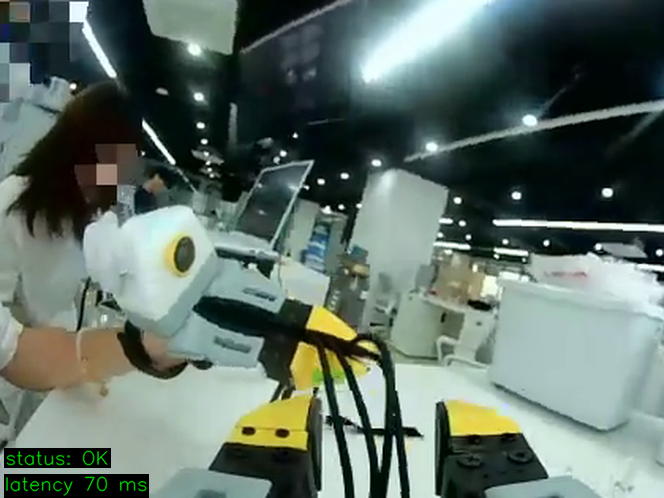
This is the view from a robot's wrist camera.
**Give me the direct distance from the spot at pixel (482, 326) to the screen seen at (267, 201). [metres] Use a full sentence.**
distance from the spot at pixel (482, 326) to the screen seen at (267, 201) is roughly 2.61 m

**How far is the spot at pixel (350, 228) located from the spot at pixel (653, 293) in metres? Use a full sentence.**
The distance from the spot at pixel (350, 228) to the spot at pixel (653, 293) is 5.26 m.

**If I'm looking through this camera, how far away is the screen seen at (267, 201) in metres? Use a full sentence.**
The screen seen at (267, 201) appears at a camera distance of 0.93 m.

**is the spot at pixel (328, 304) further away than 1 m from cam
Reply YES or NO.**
NO.

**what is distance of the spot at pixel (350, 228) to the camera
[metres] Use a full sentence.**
Relative to the camera, the spot at pixel (350, 228) sits at a depth of 5.71 m.

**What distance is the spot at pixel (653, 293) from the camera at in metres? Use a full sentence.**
The scene depth at the spot at pixel (653, 293) is 0.49 m.

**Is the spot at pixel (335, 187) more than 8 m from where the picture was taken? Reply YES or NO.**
NO.

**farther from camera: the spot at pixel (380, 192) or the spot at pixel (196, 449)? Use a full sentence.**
Between the spot at pixel (380, 192) and the spot at pixel (196, 449), the object deeper in the scene is the spot at pixel (380, 192).

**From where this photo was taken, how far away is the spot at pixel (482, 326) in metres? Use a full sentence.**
The camera is separated from the spot at pixel (482, 326) by 2.83 m.

